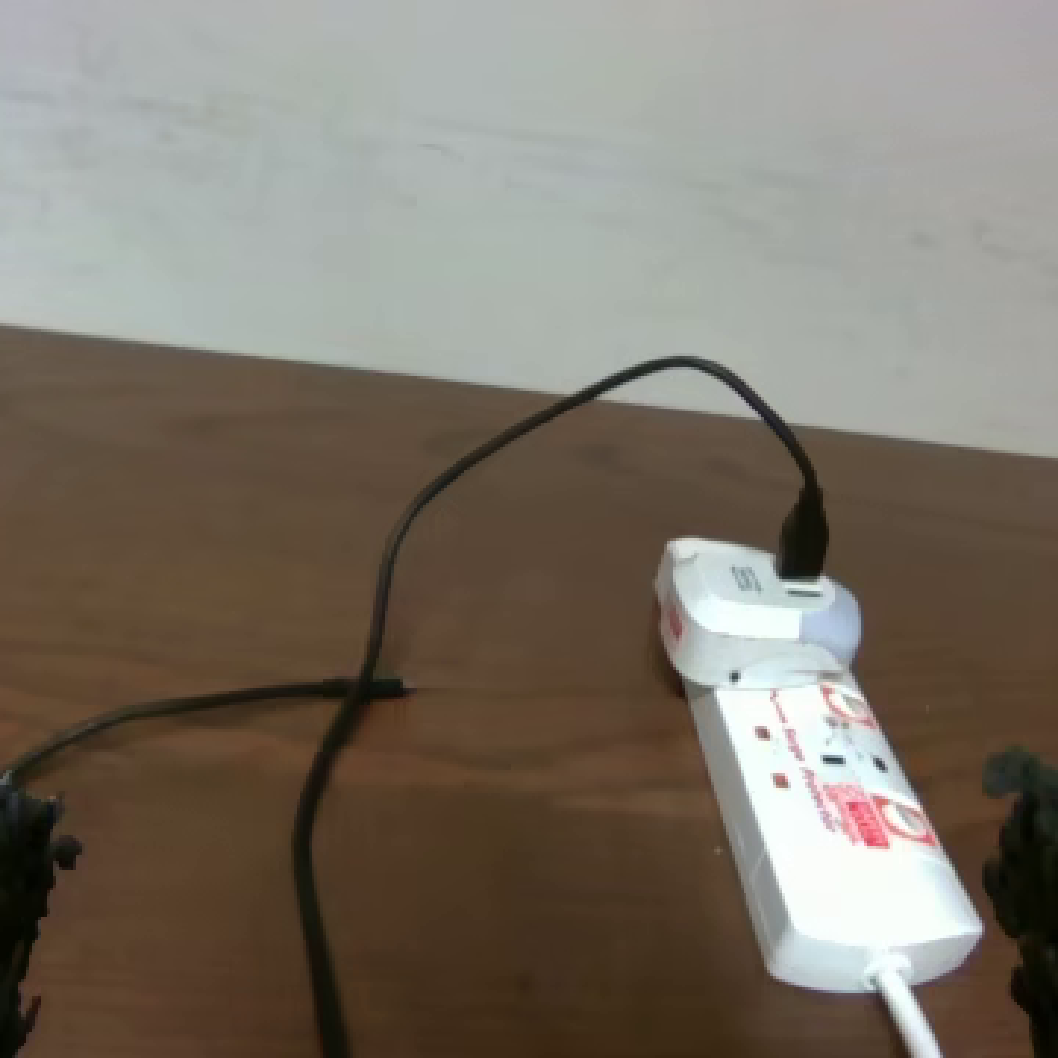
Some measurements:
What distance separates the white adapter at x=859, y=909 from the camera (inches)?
10.4 in
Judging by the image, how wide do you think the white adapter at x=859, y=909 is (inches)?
2.4 in
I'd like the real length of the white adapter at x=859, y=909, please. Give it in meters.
0.158 m
